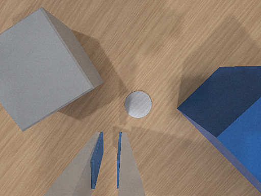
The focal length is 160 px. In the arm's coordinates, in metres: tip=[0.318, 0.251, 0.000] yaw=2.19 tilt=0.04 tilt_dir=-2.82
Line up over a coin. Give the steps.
Coin: pixel (137, 104)
Where the gripper would land: (113, 130)
Offset right in the picture ≈ 0.022 m
Offset up in the picture ≈ 0.026 m
Picture right, in the arm's axes = (cos(yaw), sin(yaw)) = (cos(2.19), sin(2.19)) = (-0.580, 0.814)
Picture up, in the arm's axes = (-sin(yaw), cos(yaw)) = (-0.814, -0.580)
Move = offset right × picture right + offset up × picture up = 0.022 × (-0.580, 0.814) + 0.026 × (-0.814, -0.580) = (-0.034, 0.003) m
Target = tip + move = (0.318, 0.251) + (-0.034, 0.003) = (0.284, 0.254) m
Length of the move = √((-0.034)² + 0.003²) = 0.034 m
Lined up before moving (within 0.02 m)? 0.034 ≥ 0.02, so no
